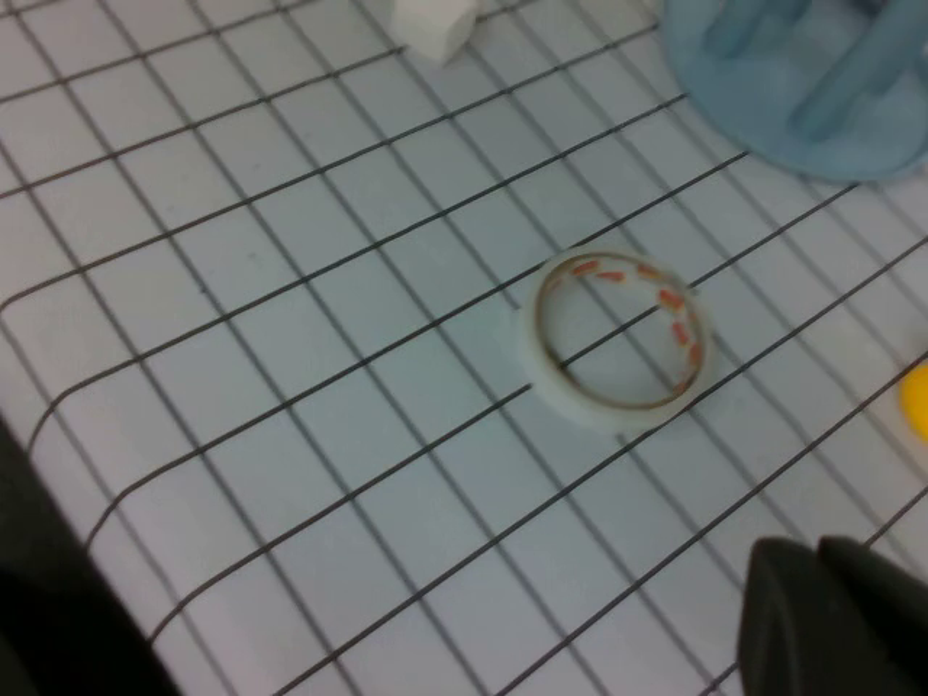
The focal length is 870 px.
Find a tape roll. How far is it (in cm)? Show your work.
Pixel: (587, 264)
Endpoints: (519, 314), (710, 369)
Size in pixels = √((710 - 519)² + (369 - 314)²) = 199 px
Physical size ≈ 9.0 cm
Distance = focal length · physical size / size in pixels = 870 · 9.0 / 199 = 39.3 cm
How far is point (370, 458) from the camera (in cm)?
36.4
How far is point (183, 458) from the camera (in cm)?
34.8
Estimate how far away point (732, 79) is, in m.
0.51
